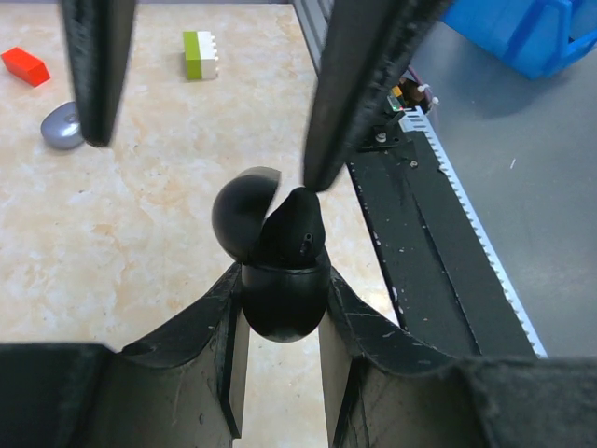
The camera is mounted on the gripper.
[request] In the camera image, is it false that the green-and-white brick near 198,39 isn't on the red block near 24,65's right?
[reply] yes
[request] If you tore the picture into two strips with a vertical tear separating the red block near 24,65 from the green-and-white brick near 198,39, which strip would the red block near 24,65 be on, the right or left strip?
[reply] left
